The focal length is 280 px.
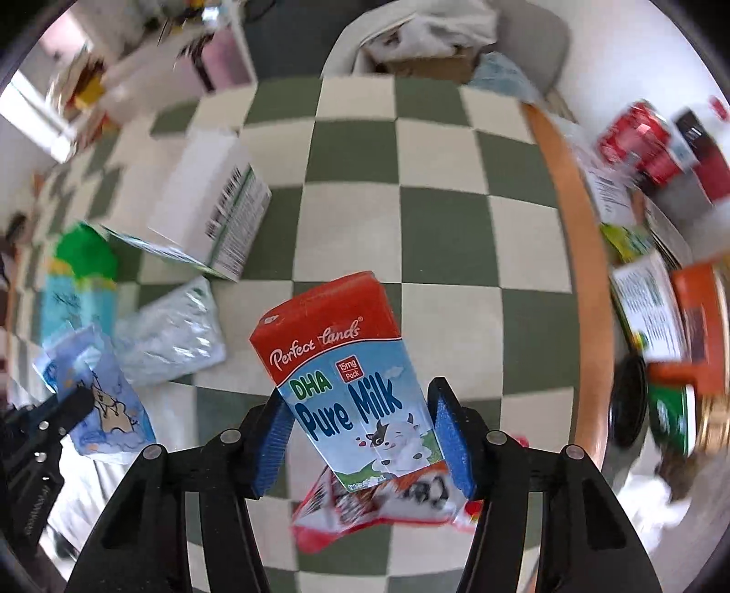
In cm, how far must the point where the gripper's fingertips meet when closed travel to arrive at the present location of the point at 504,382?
24.0

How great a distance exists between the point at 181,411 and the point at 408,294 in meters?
0.314

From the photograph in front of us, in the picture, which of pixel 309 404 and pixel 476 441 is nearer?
pixel 476 441

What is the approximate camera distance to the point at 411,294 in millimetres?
308

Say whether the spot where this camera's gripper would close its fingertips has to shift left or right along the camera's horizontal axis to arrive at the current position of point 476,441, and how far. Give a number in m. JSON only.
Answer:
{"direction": "right", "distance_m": 0.034}

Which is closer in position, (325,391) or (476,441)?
(476,441)

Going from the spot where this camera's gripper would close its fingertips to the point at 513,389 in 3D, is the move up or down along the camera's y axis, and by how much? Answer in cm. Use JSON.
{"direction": "down", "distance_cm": 5.9}

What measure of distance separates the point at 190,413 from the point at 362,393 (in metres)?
0.298

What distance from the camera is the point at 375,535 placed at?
0.271m

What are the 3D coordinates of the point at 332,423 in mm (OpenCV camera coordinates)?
(-12, 44, 103)

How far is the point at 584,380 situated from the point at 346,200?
1.315 feet

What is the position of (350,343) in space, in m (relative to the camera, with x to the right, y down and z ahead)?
(-0.004, 0.011, 0.095)

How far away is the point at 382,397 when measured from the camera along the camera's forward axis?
0.330 ft

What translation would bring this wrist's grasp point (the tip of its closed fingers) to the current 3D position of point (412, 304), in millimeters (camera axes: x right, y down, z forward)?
(54, -43, 178)

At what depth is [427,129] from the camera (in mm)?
342

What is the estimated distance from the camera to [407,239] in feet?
1.040

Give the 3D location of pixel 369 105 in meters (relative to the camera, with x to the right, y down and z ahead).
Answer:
(0.011, -0.314, 0.348)

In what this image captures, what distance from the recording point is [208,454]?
6.4 cm

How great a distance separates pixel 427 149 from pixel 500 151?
12.0 centimetres

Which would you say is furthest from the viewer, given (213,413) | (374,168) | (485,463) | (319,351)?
(374,168)

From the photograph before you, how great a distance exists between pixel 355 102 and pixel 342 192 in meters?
0.179

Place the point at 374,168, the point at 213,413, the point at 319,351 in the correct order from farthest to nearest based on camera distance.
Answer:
the point at 374,168 → the point at 213,413 → the point at 319,351

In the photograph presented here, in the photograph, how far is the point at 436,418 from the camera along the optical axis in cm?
10.1

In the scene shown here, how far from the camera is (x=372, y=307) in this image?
9.3 cm

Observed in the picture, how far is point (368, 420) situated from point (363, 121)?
15.60 inches

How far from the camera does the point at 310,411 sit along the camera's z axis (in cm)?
10.1

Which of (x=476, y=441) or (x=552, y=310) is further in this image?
(x=552, y=310)
